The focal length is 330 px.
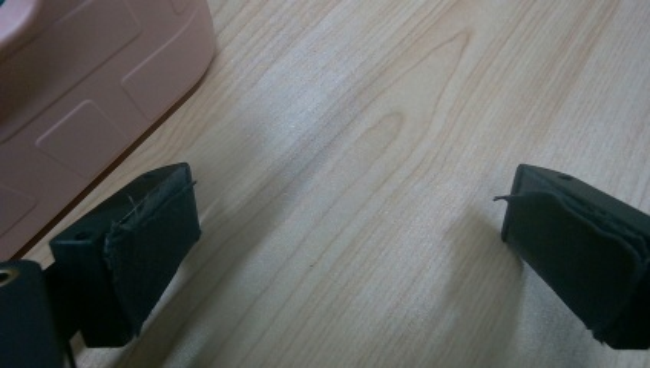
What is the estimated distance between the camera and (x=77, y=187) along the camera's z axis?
0.097 metres

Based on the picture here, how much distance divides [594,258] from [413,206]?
47mm

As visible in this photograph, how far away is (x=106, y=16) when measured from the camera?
76mm

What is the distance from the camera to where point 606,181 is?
0.349 ft

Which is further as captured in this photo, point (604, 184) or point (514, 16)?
point (514, 16)

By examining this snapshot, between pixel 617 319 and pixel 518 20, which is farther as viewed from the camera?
pixel 518 20

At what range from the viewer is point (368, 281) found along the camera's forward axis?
93 millimetres

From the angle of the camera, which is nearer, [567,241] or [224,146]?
[567,241]

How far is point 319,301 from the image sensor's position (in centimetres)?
9.1

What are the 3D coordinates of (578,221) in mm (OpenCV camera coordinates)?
(50, 7, 64)

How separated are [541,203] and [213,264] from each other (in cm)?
8.5

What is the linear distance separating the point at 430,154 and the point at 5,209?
0.387 feet

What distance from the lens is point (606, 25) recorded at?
0.133 m

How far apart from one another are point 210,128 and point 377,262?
0.070 meters

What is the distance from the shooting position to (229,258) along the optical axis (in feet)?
0.313

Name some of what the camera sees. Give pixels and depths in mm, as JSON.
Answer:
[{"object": "basket wall", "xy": [85, 85], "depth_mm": 81}]

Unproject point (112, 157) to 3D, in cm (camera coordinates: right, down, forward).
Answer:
(-6.5, -0.8, 10.2)

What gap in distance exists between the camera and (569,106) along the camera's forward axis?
117 millimetres
